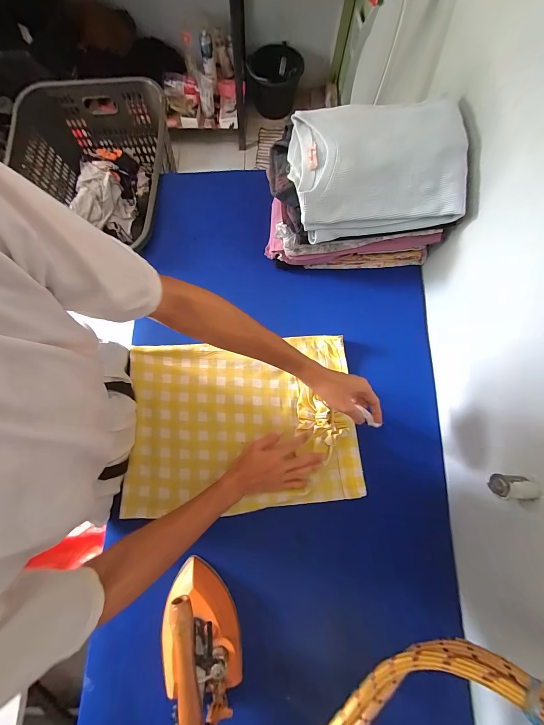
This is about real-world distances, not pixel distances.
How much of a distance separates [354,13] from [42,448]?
7.202 feet

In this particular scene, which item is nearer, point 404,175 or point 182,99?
point 404,175

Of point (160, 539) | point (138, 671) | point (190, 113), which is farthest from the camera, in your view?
point (190, 113)

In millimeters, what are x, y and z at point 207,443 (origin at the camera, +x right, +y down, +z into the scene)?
(-135, 166, 567)

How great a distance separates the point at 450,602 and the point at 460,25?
3.828 ft

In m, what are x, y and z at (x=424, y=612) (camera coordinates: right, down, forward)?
(0.244, 0.406, 0.472)

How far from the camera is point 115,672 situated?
472 mm

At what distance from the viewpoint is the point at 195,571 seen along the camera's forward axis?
507 millimetres

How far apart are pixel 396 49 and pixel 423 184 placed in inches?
21.57

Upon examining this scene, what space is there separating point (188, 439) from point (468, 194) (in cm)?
68.2

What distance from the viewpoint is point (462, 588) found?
0.466m

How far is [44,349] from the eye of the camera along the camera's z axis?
0.764 ft

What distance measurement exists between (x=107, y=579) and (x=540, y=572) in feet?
1.893

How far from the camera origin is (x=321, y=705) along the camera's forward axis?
441 millimetres

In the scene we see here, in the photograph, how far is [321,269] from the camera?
0.682 meters

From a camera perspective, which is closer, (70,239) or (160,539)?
(70,239)

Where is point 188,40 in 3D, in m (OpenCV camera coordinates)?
(-0.436, -1.635, 1.418)

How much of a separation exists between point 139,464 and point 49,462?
0.317 m

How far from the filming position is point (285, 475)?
0.509 metres

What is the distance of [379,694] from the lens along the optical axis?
359 mm

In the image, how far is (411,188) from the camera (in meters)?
0.521

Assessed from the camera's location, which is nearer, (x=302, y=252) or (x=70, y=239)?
(x=70, y=239)

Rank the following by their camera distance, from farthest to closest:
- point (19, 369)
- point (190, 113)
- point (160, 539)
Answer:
point (190, 113)
point (160, 539)
point (19, 369)
